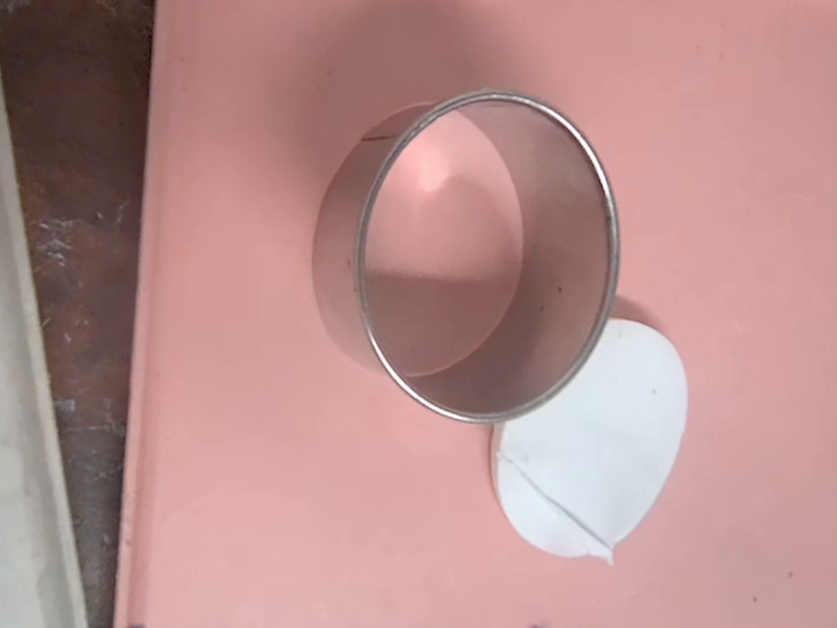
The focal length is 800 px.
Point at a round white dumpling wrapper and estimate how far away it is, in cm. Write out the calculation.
Pixel: (580, 458)
Endpoints: (515, 530), (683, 371)
Apparent size = √((683 − 515)² + (530 − 371)²) = 231 px
Real size ≈ 6.8 cm
Distance = focal length × real size / apparent size = 800 × 6.8 / 231 = 23.5 cm
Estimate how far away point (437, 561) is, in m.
0.222
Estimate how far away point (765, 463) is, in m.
0.266
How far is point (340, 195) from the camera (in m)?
0.189
